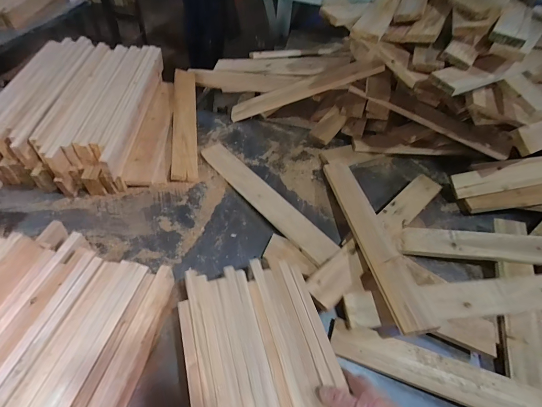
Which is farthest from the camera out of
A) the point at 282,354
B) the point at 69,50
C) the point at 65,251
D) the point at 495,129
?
the point at 69,50

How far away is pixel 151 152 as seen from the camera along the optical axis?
0.872 m

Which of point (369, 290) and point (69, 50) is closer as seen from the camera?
point (369, 290)

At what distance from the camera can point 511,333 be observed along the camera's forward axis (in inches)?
25.04

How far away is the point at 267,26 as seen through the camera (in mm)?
2056

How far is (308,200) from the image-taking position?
2.868 ft

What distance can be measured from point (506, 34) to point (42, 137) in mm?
1104

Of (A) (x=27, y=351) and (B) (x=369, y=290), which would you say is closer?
(A) (x=27, y=351)

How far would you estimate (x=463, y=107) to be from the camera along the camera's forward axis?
0.846 metres

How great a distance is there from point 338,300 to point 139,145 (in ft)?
2.219

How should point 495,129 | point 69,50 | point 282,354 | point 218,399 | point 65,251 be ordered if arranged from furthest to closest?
point 69,50
point 495,129
point 65,251
point 282,354
point 218,399

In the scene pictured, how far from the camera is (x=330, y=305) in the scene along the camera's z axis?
0.626m

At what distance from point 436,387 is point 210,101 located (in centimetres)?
169.7

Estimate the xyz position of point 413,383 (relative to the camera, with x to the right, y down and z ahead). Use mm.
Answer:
(265, 336, 566)

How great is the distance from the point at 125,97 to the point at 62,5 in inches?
61.30

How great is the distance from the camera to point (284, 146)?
1006mm

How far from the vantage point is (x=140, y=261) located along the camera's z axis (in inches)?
26.91

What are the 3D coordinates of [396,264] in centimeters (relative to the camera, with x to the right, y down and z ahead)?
(27.0, 13.0, 65.1)

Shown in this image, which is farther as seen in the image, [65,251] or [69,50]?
[69,50]

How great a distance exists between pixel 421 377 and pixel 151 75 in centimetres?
108.2

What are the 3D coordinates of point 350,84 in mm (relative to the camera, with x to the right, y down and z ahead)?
(277, -410, 1049)

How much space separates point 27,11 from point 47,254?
1.626m

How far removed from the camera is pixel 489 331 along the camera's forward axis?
645 millimetres
